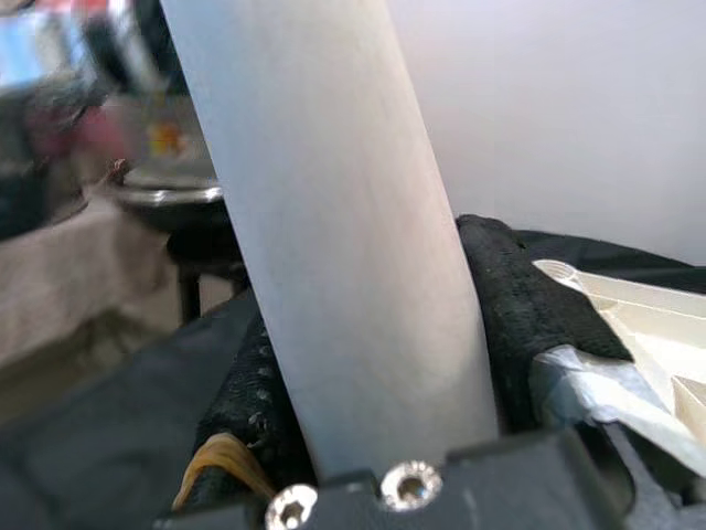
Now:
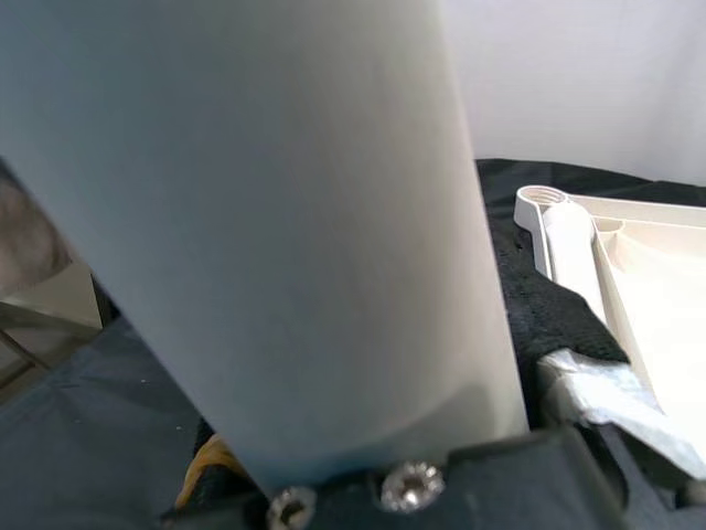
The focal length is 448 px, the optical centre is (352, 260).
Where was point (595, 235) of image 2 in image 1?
hidden
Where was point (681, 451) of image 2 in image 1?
on the gripper
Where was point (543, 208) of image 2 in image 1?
hidden
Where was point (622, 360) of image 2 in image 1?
on the gripper
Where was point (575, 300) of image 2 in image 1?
on the gripper
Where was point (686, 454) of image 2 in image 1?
on the gripper
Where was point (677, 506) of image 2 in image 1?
on the gripper
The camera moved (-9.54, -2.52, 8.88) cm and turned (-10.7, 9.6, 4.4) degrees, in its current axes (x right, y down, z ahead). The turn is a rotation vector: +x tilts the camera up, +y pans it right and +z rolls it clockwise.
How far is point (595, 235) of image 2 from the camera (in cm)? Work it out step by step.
Match in image 1: hidden, so can't triangulate
Depth: about 42.8 cm
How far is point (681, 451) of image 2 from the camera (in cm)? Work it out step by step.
Match in image 1: it moves with the camera, so can't triangulate
Depth: about 6.4 cm
